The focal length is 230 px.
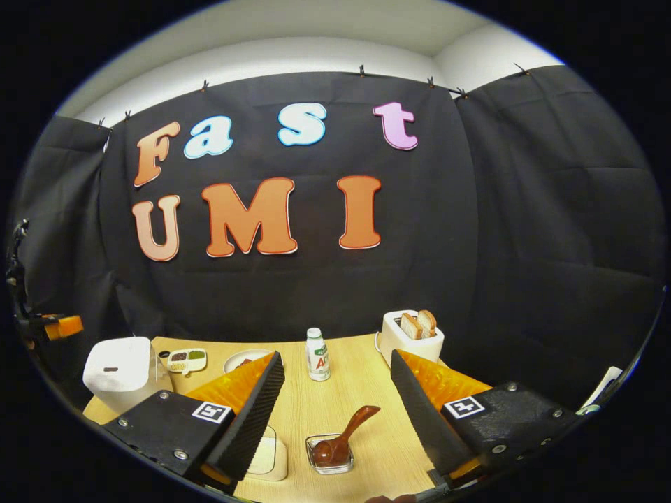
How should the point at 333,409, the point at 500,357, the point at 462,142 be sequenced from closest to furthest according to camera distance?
1. the point at 333,409
2. the point at 500,357
3. the point at 462,142

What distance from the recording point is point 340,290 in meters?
0.850

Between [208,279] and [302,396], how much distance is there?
0.615 meters

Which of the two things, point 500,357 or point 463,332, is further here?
point 463,332

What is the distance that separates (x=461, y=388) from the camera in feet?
0.255

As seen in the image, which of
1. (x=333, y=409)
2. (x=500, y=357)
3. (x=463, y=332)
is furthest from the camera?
(x=463, y=332)

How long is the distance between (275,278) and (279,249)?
13.1 cm

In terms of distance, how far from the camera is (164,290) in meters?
0.765

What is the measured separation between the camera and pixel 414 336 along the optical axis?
48.5 centimetres

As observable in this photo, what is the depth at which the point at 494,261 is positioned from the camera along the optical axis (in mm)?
730

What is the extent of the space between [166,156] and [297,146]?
0.594 m

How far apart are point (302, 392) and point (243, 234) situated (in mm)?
639

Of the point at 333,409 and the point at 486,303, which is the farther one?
the point at 486,303

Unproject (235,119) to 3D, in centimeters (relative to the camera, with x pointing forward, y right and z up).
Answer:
(67.9, -40.5, 61.6)

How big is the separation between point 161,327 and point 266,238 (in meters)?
0.817

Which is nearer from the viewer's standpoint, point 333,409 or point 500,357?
point 333,409

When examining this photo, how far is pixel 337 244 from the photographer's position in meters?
0.818

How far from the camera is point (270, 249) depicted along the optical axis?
788 mm

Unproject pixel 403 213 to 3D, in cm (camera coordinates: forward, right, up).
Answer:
(82.6, 26.9, 17.1)

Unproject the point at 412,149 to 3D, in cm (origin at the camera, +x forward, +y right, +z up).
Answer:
(78.5, 31.9, 48.5)

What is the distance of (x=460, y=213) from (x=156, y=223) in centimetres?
133.1

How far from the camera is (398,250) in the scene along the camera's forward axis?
85.1 centimetres

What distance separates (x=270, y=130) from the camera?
0.708 m
